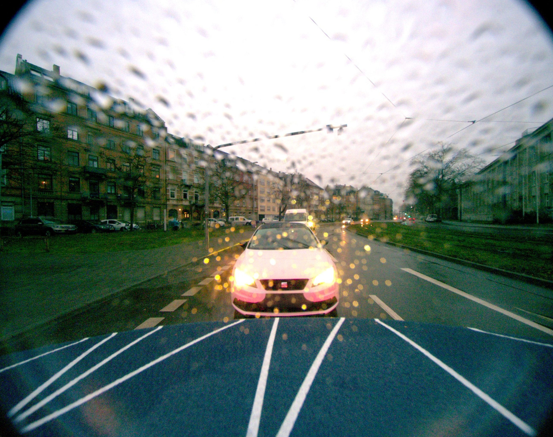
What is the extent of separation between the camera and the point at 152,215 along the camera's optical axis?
34.1m

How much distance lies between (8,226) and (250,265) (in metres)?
35.2

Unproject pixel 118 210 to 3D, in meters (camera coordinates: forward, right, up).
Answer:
(30.16, -24.74, 1.50)

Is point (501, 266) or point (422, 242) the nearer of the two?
point (501, 266)

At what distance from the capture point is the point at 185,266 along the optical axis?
7215mm

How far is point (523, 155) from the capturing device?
3060 centimetres

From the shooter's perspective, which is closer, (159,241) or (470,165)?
(159,241)

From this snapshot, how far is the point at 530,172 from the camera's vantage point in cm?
2825

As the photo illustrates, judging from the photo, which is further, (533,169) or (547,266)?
(533,169)

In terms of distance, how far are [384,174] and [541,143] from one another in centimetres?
2597

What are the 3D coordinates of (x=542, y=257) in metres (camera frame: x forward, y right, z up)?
(6.73, 9.19, -1.28)

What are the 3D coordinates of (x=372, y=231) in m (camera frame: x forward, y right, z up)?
(19.49, 9.55, -1.11)

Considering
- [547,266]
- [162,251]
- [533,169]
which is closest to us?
[547,266]

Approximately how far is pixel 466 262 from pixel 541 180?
35.3 metres

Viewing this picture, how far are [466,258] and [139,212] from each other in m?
39.7

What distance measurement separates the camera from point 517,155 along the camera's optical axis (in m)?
31.2

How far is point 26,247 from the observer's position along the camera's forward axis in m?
10.9

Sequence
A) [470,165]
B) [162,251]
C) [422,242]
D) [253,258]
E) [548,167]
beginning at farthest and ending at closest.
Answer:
[470,165], [548,167], [422,242], [162,251], [253,258]

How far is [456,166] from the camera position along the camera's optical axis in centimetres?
3956

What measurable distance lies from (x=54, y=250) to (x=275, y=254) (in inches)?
493

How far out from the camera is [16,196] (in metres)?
22.3

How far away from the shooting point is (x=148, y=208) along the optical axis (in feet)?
111

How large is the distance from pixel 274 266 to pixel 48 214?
35883 mm
